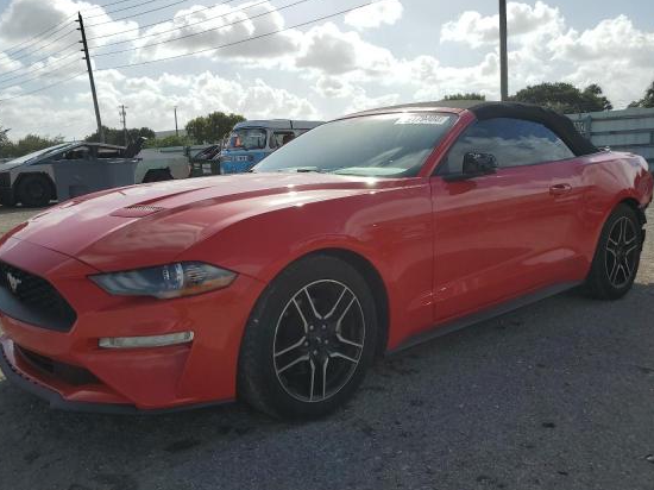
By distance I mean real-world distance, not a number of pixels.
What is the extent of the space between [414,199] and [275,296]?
0.94m

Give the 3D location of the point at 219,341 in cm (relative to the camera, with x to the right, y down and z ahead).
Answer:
(-41, 37, 227)

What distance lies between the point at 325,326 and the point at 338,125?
1.83m

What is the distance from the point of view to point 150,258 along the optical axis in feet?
7.26

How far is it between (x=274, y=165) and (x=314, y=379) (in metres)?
1.67

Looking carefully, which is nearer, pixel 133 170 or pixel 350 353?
pixel 350 353

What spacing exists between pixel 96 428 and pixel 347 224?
4.68 feet

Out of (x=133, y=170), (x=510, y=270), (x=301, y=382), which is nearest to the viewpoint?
(x=301, y=382)

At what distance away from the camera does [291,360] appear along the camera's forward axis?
99.2 inches

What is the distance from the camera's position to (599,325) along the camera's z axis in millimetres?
3890

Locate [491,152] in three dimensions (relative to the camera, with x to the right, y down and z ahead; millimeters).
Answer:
(967, -541, 3508)

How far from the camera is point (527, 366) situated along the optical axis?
3.22 m

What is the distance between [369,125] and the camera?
372cm

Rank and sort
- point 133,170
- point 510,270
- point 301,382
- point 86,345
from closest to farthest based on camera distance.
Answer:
1. point 86,345
2. point 301,382
3. point 510,270
4. point 133,170

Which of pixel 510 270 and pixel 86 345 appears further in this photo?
pixel 510 270

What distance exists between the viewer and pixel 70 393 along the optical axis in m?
2.23

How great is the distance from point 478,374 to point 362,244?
1.05 m

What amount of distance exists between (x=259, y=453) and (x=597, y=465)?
4.27 ft

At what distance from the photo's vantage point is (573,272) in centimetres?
403

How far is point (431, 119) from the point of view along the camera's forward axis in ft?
11.3

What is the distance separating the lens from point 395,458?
231 centimetres

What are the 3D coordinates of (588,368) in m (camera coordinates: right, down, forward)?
(1.40, 0.66, 3.18)

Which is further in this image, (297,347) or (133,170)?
(133,170)
